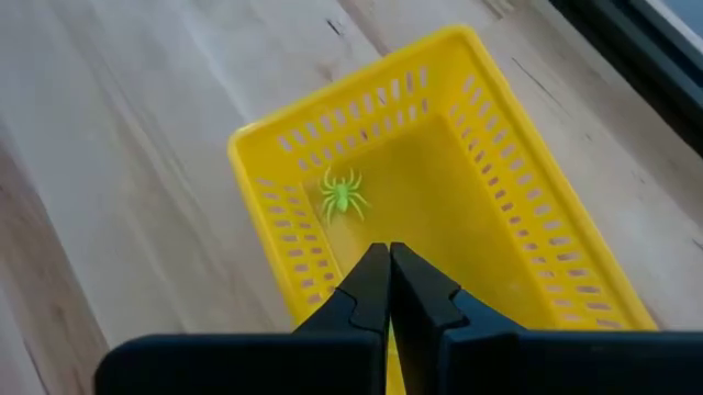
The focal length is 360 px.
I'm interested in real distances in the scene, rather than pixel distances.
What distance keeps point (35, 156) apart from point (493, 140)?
275mm

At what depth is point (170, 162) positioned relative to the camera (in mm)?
213

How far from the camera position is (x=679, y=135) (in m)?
0.179

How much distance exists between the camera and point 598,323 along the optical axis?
0.140 metres

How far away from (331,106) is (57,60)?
0.214 meters

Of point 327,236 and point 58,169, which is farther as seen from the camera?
point 58,169

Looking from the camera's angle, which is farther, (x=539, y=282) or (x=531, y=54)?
(x=531, y=54)

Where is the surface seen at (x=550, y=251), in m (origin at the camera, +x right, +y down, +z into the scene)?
(0.082, 0.023, 0.151)

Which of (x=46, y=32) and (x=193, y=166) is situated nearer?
(x=193, y=166)

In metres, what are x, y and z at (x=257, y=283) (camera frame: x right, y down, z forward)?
(-0.056, 0.047, 0.195)

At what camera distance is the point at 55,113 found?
0.229 m

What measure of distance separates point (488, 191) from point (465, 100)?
0.048m

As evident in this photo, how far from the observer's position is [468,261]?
0.593 feet

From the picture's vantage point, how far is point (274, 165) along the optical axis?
0.165m

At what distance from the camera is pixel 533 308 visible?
17.1 centimetres

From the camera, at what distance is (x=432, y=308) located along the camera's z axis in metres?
0.067

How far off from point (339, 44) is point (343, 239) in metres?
0.117
